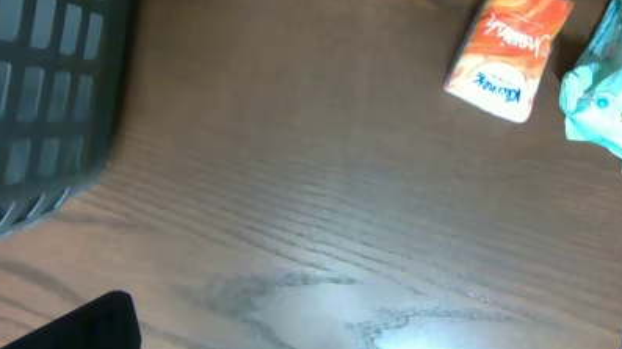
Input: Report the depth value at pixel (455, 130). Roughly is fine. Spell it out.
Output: thirty-one centimetres
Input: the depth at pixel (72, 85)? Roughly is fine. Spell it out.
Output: twenty-nine centimetres
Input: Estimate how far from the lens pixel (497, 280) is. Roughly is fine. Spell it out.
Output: thirty-one centimetres
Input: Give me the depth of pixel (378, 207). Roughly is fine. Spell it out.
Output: thirty-three centimetres
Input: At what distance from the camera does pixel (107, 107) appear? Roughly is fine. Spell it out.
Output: thirty-four centimetres
